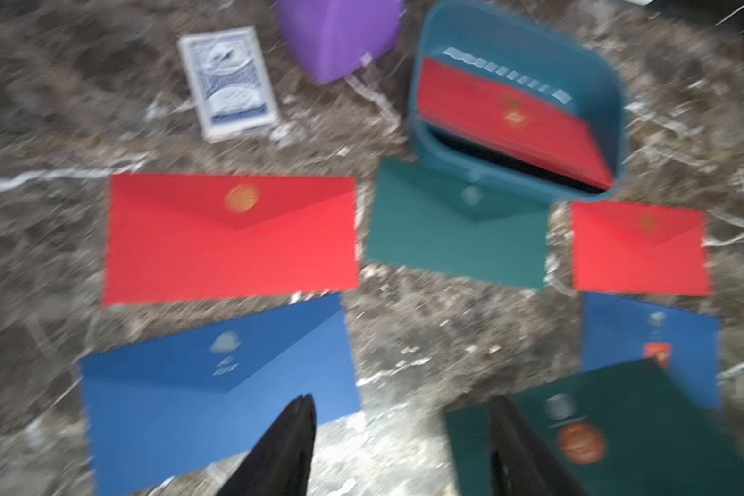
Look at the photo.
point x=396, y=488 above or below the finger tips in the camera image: Below.
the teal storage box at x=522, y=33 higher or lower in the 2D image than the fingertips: Higher.
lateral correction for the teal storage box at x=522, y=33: Right.
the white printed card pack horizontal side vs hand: Left.
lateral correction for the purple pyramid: 1.8 inches to the left.
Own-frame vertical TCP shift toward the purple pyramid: Up.
